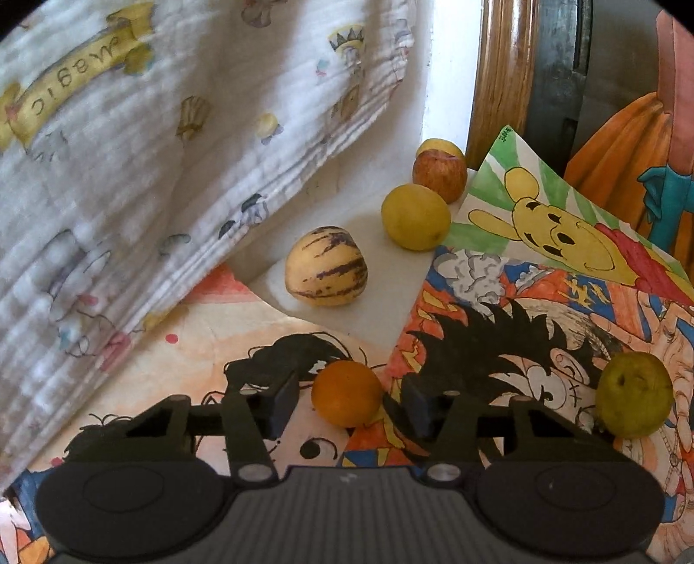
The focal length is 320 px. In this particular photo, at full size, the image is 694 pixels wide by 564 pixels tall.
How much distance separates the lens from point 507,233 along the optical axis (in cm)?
31.1

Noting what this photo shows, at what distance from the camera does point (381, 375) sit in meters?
0.177

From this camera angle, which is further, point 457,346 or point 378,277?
point 378,277

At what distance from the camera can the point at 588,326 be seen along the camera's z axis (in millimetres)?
200

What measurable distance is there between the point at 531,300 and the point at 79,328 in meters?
0.286

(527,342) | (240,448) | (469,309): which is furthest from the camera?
(469,309)

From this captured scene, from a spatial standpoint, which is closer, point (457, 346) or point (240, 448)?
point (240, 448)

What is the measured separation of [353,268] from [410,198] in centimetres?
9.5

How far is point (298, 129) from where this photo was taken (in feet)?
0.575

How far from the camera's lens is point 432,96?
1.250 feet

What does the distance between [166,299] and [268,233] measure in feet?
0.332

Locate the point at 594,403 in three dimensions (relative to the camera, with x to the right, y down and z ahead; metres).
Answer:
(0.161, 0.067, 0.158)

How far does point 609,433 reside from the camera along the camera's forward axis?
138 millimetres

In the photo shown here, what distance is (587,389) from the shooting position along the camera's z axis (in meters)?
0.166

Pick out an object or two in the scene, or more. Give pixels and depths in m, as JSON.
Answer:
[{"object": "red apple", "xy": [439, 175], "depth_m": 0.321}, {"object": "yellow fruit", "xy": [415, 217], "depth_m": 0.246}, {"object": "white ledge", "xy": [378, 304], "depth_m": 0.221}, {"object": "striped melon-like fruit", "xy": [326, 272], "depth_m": 0.191}, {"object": "orange fruit", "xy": [347, 393], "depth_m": 0.147}]

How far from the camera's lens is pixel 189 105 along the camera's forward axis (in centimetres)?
10.6

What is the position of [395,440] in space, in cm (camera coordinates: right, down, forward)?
(2.3, 6.8, 14.7)

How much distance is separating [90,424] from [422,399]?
0.173 metres
